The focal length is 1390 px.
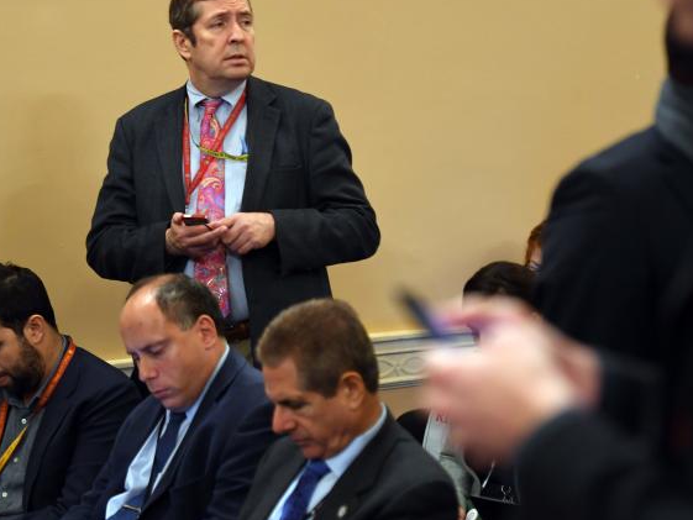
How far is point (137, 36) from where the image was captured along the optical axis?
541 centimetres

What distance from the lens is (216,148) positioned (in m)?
4.67

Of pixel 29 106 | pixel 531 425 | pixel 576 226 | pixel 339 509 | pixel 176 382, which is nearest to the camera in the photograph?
pixel 531 425

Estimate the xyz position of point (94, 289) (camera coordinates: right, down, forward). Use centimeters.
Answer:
(-98, 12, 539)

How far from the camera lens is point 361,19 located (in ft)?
18.8

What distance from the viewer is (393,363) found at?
578 centimetres

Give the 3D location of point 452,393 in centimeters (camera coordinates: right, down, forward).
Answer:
(9, 11, 117)

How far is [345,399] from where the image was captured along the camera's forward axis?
3.25 metres

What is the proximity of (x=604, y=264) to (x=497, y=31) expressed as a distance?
4.60 metres

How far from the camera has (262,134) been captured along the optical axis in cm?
462

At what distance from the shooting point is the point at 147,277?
14.1 ft

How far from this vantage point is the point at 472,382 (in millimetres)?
1153

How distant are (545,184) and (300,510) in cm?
313

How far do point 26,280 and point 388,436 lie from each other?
2.01 meters

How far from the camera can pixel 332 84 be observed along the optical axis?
5.71 meters

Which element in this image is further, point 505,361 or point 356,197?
point 356,197

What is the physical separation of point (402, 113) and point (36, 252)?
163 cm

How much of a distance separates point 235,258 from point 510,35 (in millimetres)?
2103

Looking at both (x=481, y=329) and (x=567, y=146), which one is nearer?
(x=481, y=329)

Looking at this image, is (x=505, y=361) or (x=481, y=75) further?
(x=481, y=75)

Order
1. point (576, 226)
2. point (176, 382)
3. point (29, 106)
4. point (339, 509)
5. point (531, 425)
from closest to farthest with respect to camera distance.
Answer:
point (531, 425) → point (576, 226) → point (339, 509) → point (176, 382) → point (29, 106)

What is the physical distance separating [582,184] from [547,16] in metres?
4.66

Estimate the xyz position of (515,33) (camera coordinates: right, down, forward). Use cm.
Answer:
(73, -98, 605)
